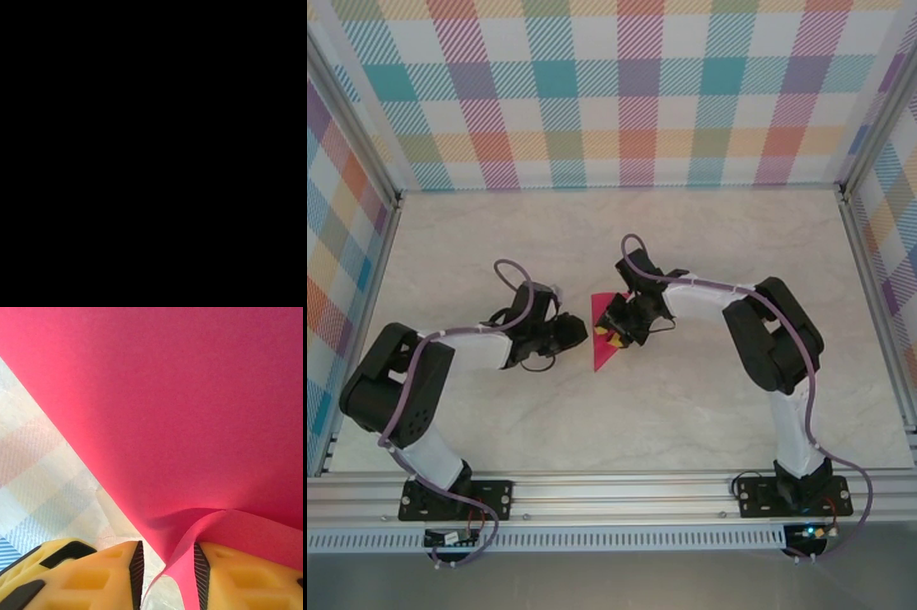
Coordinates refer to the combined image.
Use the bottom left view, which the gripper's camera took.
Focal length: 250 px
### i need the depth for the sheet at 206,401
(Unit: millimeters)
52mm

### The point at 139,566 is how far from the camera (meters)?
0.091m

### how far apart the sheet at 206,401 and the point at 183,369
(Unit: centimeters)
0.8cm

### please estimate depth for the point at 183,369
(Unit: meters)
0.052m

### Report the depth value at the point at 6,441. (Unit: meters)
0.147m

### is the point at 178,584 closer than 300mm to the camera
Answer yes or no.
yes

